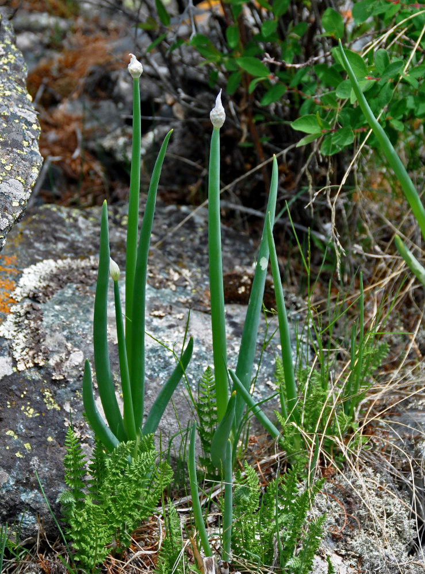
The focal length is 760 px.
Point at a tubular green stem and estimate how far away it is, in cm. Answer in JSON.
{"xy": [141, 295], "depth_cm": 55.2}
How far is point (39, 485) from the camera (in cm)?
60.4
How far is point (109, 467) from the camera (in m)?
0.541
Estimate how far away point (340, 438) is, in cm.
63.5
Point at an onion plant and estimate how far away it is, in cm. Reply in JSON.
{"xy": [134, 315], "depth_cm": 55.8}
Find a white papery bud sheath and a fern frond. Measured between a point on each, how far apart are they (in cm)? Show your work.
White papery bud sheath: at (218, 112), depth ≈ 50.9 cm
Fern frond: at (74, 466), depth ≈ 55.2 cm
Gap across the image ≈ 26.9 cm
Depth gap = 55.2 − 50.9 = 4.3 cm
Straight-line distance = √(gap across the image² + depth gap²) = √(26.9² + 4.3²) = 27.2 cm
